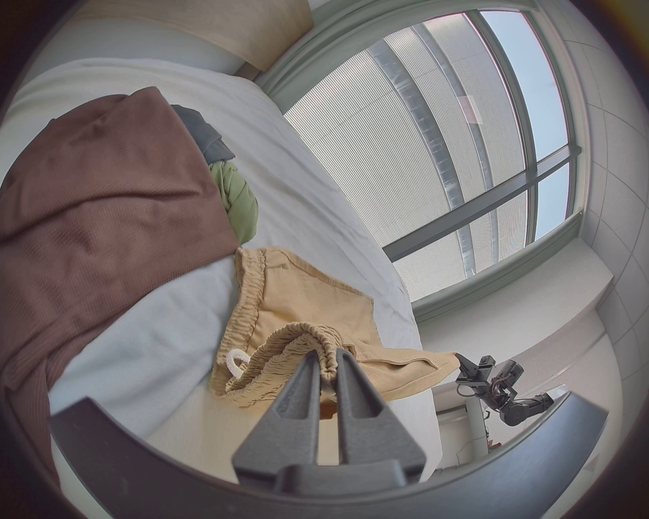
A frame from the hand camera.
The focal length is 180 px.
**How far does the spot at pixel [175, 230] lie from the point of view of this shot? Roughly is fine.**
Relative to the camera, the spot at pixel [175, 230] sits at a depth of 0.13 meters.

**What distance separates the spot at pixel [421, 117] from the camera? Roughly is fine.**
The camera sees the spot at pixel [421, 117] at a depth of 0.85 meters.

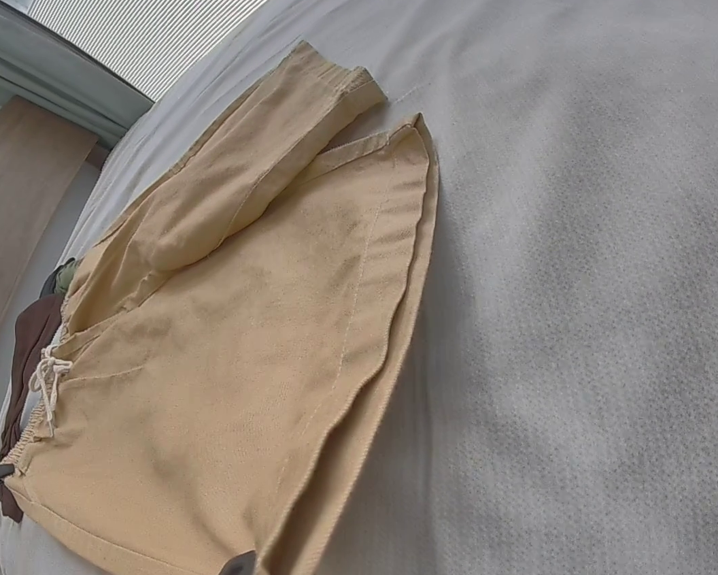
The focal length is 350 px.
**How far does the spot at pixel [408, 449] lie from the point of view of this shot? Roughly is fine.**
Relative to the camera, the spot at pixel [408, 449] sits at a depth of 0.12 meters.

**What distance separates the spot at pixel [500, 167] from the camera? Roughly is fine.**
The camera sees the spot at pixel [500, 167] at a depth of 0.17 meters.

